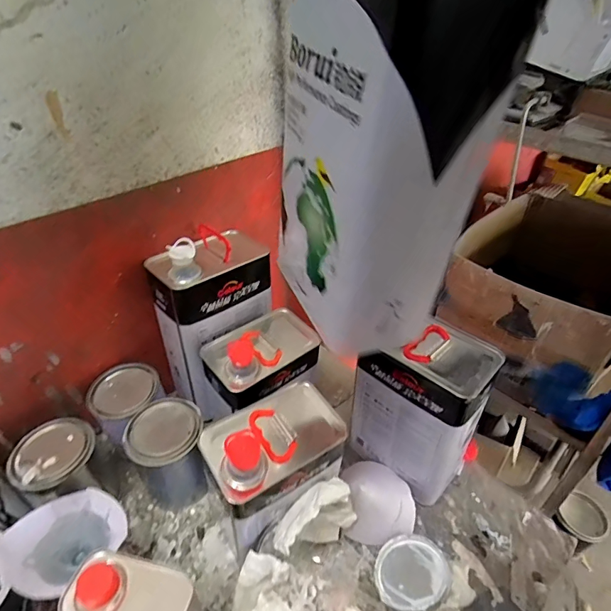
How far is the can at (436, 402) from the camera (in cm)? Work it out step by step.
Endpoints: (481, 340), (417, 502)
Physical size ≈ 25.9 cm
Size in pixels = √((481 − 417)² + (502 − 340)²) = 174 px
Focal length ≈ 410 px
Distance = focal length × physical size ÷ size in pixels = 410 × 25.9 ÷ 174 = 61.0 cm
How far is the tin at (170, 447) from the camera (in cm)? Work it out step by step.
Endpoints: (167, 397), (167, 509)
Physical size ≈ 17.0 cm
Size in pixels = 509 − 397 = 112 px
Distance = focal length × physical size ÷ size in pixels = 410 × 17.0 ÷ 112 = 62.2 cm
